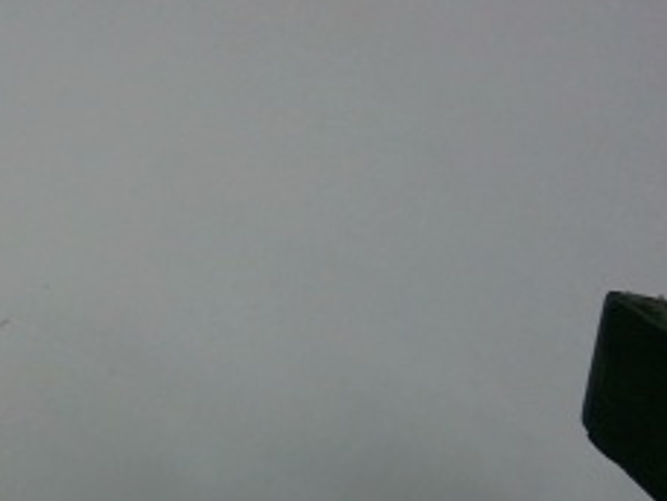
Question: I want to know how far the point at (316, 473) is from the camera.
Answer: I'd estimate 17.0 centimeters.

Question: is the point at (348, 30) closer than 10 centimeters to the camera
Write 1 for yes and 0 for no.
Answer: 0

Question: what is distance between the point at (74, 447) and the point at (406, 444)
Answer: roughly 9.3 centimeters

